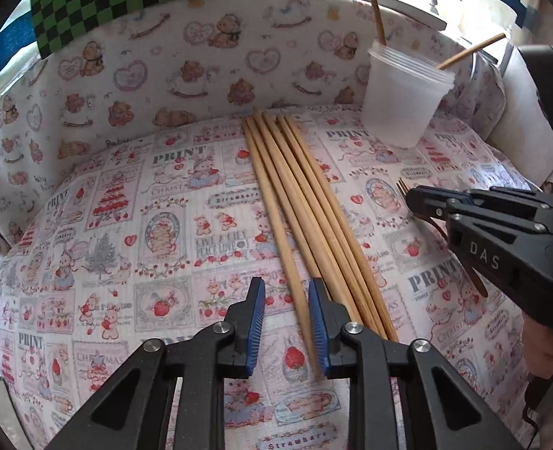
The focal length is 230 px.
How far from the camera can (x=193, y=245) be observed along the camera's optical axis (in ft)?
0.48

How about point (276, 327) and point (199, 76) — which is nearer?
point (276, 327)

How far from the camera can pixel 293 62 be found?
199 mm

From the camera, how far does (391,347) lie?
0.06 m

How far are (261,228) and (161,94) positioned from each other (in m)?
0.17

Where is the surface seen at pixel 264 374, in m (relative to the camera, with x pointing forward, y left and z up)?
(0.105, 0.007, -0.080)

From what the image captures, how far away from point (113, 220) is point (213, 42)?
0.594 feet

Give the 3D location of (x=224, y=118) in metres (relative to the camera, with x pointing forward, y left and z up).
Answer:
(0.229, 0.058, 0.117)

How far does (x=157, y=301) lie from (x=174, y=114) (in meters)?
0.19

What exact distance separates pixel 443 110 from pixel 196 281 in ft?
1.48

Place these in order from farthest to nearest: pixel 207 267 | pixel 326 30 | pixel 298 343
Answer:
pixel 326 30
pixel 207 267
pixel 298 343

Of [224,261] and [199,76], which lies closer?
[224,261]

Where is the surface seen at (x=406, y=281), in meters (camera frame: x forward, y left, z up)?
(0.135, -0.088, -0.039)

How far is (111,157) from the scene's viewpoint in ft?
0.65

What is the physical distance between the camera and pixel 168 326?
0.380 feet

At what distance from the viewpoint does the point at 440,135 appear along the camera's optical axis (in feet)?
0.83

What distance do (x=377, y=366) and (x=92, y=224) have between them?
218 mm

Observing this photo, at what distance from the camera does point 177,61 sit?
0.16m

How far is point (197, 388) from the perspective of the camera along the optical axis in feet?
0.15

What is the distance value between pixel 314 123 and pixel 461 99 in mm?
332

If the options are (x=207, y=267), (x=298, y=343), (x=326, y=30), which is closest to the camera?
(x=298, y=343)

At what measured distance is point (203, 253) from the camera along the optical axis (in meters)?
0.14

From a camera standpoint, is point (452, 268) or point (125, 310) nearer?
point (125, 310)
